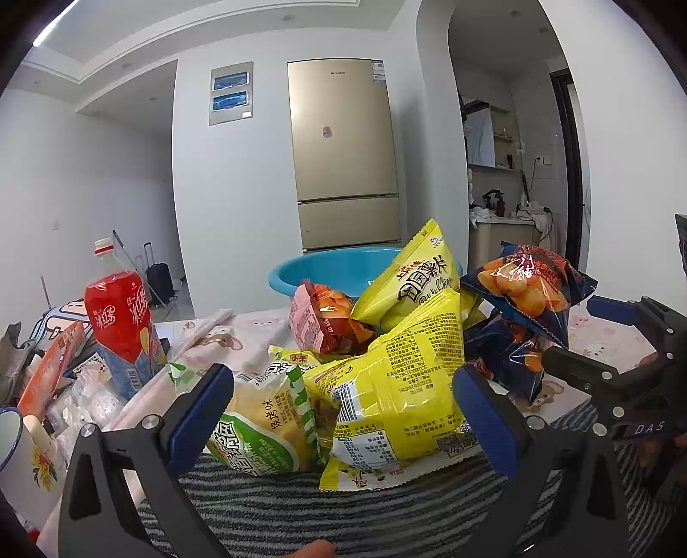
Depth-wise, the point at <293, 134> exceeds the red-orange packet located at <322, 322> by 35.4 inches.
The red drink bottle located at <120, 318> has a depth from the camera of 9.1 inches.
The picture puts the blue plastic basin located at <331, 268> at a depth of 24.1 inches.
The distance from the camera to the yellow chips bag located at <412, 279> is 9.5 inches.
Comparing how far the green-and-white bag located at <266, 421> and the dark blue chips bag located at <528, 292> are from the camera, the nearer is the green-and-white bag.
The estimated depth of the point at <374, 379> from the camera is 5.6 inches.
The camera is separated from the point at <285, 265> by 20.5 inches.
